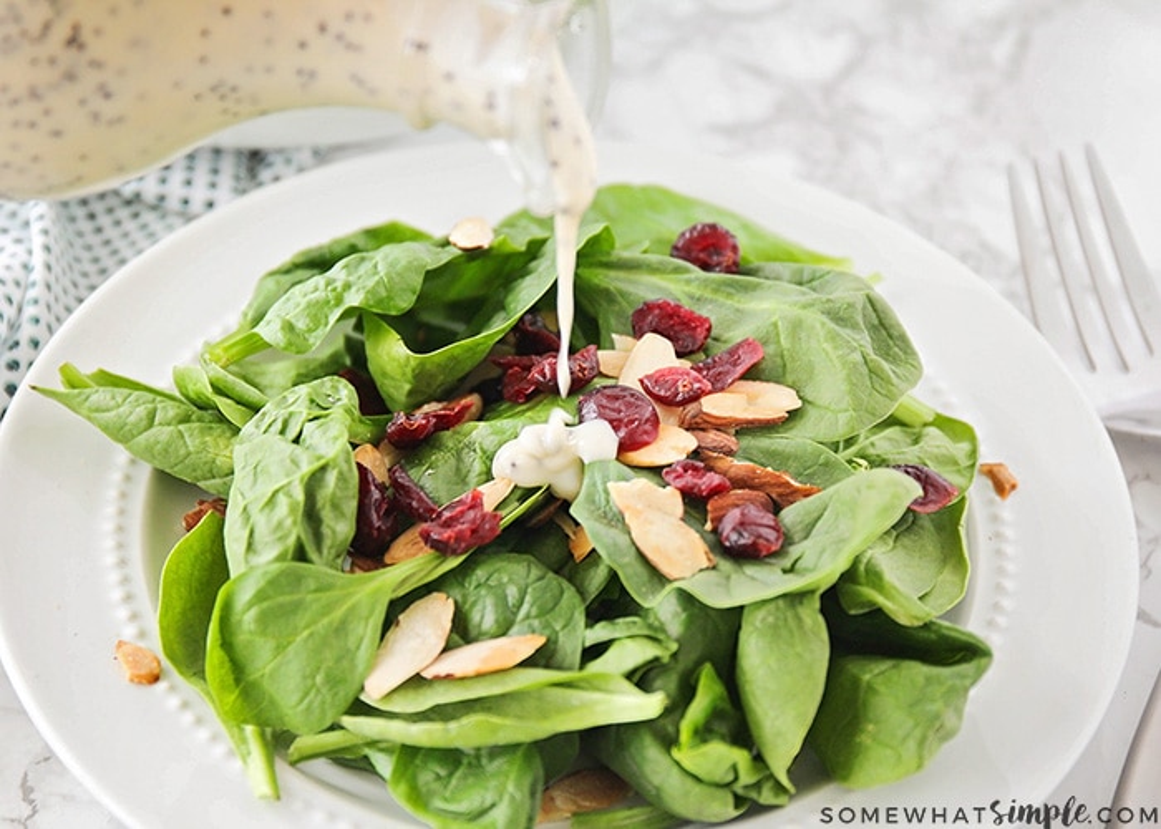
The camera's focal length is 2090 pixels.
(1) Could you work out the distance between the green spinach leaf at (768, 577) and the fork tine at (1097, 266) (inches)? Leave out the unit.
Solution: 5.4
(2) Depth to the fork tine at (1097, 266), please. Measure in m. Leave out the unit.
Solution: 0.402
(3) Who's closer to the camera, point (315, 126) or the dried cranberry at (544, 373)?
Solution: dried cranberry at (544, 373)
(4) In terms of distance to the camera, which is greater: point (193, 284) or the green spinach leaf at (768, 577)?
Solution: point (193, 284)
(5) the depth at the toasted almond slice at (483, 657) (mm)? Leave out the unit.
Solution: 296
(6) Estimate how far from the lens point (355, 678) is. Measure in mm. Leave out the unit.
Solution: 296
